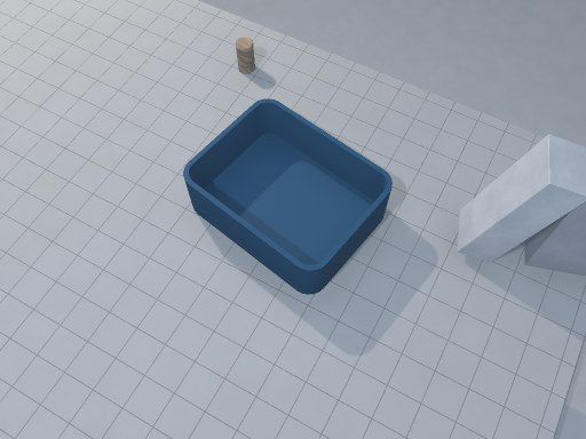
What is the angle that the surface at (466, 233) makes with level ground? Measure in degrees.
75

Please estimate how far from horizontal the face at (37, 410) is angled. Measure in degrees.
0

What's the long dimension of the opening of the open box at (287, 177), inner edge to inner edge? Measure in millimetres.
174

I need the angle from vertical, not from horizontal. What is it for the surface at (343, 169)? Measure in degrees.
0

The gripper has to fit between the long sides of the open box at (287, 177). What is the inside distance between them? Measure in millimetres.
133

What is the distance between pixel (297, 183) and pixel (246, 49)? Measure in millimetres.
187

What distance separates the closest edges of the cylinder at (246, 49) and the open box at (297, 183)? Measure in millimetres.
99

